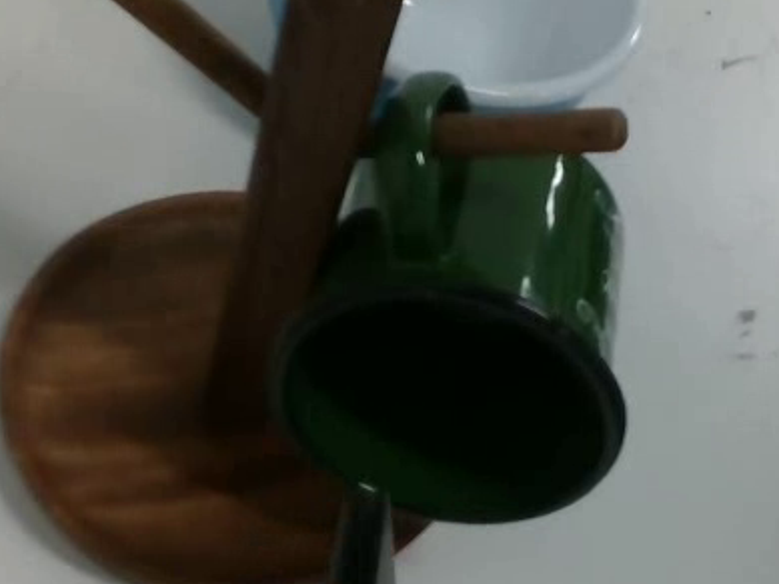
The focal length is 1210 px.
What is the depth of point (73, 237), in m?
0.384
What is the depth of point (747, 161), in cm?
52.3
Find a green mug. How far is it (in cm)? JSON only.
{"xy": [443, 375], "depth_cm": 34.9}
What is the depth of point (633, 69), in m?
0.532
